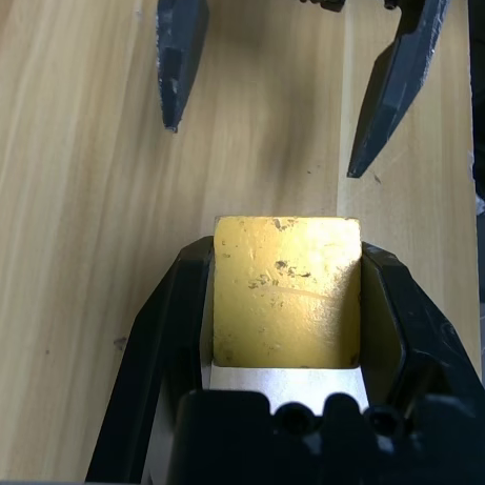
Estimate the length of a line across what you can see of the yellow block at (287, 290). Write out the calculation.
True span: about 3.9 cm
Edges: (287, 217), (287, 366)
Span in pixels = 366 - 217 = 149 px
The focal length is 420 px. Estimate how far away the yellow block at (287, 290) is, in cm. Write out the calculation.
Depth = focal length * true span / span in pixels = 420 * 3.9 / 149 = 11.0 cm
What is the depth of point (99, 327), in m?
0.221
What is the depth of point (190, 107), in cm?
25.6
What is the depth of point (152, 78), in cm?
25.8
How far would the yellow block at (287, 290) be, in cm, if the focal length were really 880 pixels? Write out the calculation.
Depth = focal length * true span / span in pixels = 880 * 3.9 / 149 = 23.0 cm
